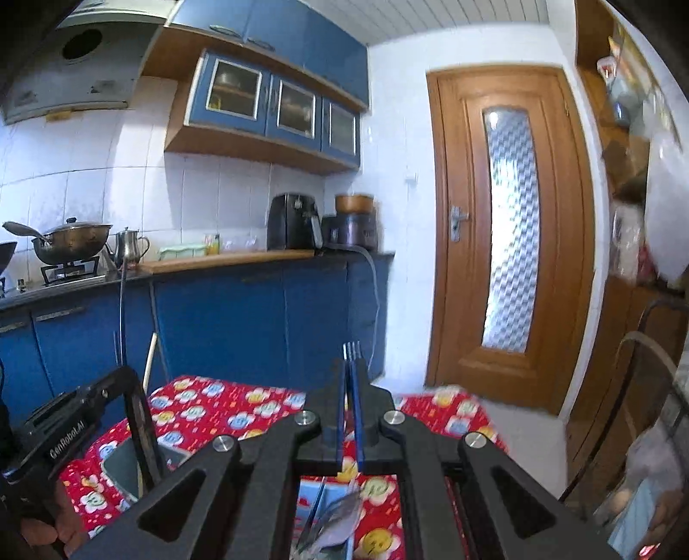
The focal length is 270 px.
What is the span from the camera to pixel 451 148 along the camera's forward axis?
3.822 ft

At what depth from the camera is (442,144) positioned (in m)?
1.19

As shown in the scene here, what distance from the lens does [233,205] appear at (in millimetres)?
1206

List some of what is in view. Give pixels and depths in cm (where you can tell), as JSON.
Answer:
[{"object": "grey holder", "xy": [120, 469]}, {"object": "light blue container", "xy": [310, 491], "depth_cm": 14.3}, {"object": "metal fork", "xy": [351, 348]}]

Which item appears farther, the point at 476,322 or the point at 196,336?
the point at 476,322

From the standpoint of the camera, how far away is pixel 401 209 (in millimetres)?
1418

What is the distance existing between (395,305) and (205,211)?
116.3cm

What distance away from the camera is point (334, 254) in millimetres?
1110

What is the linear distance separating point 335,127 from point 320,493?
5.208 ft

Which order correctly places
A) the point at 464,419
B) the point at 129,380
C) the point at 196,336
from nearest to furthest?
the point at 129,380 → the point at 464,419 → the point at 196,336

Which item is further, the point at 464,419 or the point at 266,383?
the point at 266,383

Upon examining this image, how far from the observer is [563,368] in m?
0.98

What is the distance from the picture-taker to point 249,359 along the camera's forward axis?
0.84 metres

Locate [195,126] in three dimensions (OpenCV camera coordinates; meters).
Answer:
(-0.554, -0.641, 0.707)

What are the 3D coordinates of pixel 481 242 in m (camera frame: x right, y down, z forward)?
(0.687, -0.288, 1.184)

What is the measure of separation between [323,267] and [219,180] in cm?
70.8

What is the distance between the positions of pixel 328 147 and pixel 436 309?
3.491ft

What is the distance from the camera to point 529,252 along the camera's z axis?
104.4 centimetres
